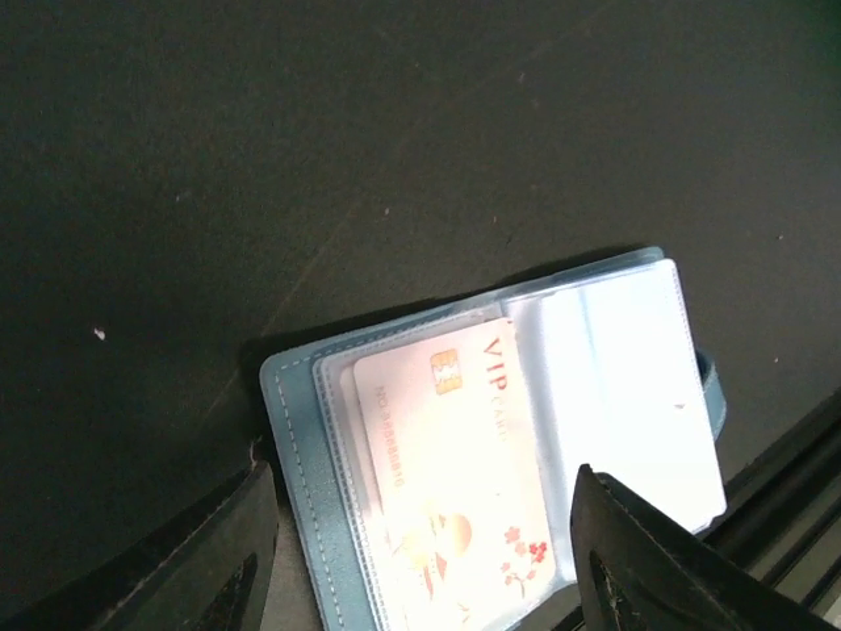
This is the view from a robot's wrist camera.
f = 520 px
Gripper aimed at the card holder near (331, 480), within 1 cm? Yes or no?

no

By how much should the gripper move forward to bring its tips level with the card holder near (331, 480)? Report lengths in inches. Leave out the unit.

1.0

